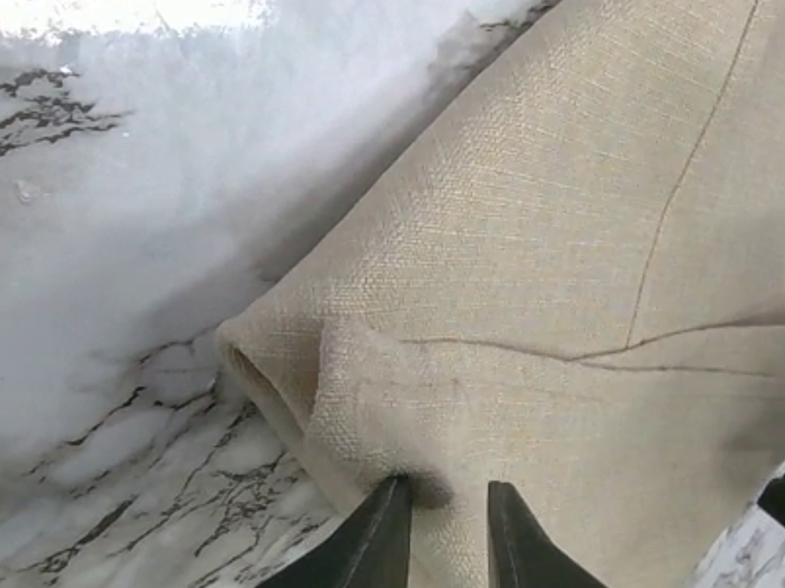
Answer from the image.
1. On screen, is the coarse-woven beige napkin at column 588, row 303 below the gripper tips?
no
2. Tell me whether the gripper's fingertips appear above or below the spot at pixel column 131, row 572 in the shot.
above
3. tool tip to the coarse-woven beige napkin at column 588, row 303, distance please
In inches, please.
4.0
